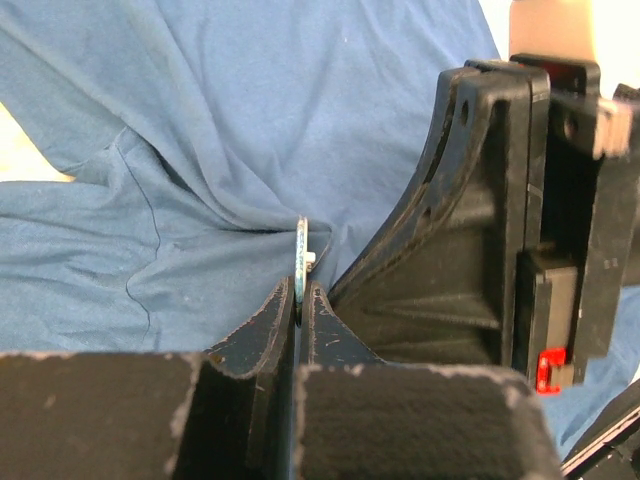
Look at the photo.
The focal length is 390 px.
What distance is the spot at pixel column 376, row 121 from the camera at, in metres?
Maybe 0.314 metres.

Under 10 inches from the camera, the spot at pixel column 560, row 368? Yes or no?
Yes.

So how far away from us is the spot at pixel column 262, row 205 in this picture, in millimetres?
About 253 millimetres from the camera.

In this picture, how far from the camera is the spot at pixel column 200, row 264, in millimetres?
It's about 238 millimetres away.

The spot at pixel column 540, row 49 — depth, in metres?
Depth: 0.116 metres.

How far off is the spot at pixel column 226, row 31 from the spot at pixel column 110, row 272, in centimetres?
roughly 19.3 centimetres

